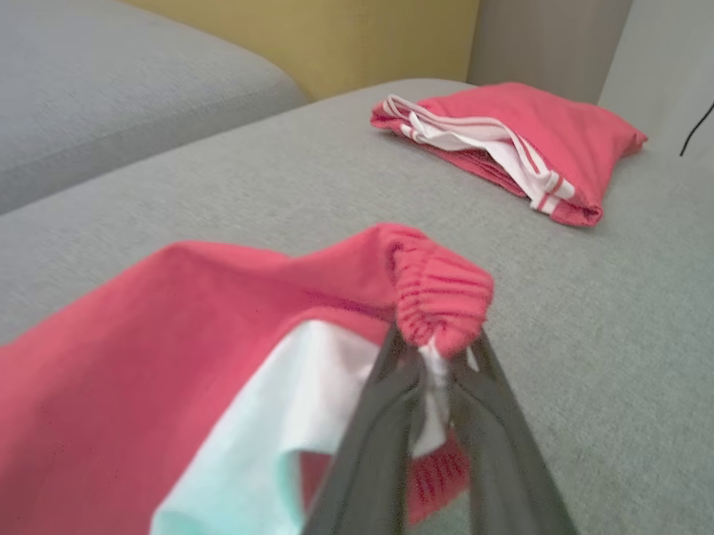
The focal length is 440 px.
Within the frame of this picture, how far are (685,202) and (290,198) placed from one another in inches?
12.58

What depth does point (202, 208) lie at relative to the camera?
285 mm

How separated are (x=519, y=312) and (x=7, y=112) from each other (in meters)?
0.493

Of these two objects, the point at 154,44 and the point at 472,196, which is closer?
the point at 472,196

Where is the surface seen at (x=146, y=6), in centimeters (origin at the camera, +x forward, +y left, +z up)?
(81.3, 35.7, 45.0)

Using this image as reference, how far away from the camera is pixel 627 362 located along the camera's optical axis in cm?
19.7

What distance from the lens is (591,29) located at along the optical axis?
2.050 feet

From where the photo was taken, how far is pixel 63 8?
0.730m

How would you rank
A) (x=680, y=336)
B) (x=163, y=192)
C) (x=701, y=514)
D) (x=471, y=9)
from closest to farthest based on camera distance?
(x=701, y=514) → (x=680, y=336) → (x=163, y=192) → (x=471, y=9)

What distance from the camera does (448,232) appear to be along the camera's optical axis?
267mm

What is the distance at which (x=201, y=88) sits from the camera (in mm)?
531

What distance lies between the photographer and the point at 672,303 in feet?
0.760

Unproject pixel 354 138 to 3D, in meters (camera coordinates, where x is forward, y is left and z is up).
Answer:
(0.375, 0.001, 0.109)

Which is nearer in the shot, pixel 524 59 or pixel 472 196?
pixel 472 196

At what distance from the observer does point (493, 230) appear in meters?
0.272

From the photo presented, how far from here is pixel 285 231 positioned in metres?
0.265

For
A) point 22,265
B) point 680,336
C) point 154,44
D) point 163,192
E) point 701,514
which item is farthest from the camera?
point 154,44

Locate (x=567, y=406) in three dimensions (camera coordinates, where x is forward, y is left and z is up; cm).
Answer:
(17.7, -9.2, -6.2)

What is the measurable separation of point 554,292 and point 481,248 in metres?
0.050

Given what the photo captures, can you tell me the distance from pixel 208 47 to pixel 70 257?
50.1cm

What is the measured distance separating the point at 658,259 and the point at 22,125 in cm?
54.4

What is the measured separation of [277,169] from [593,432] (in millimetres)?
264

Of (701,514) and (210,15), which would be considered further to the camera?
(210,15)
